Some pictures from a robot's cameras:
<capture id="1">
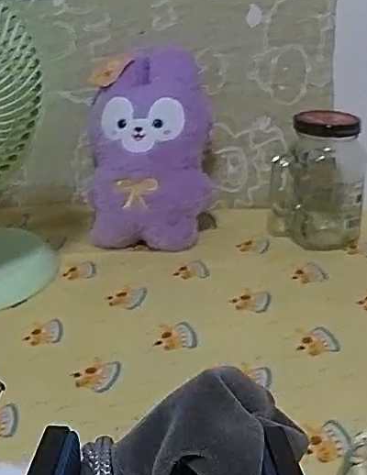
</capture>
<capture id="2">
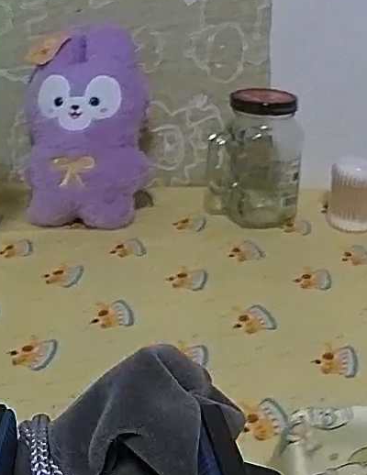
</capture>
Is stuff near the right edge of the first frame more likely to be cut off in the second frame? no
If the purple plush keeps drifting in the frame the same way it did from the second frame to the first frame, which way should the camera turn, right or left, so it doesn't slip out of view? right
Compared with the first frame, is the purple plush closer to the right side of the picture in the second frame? no
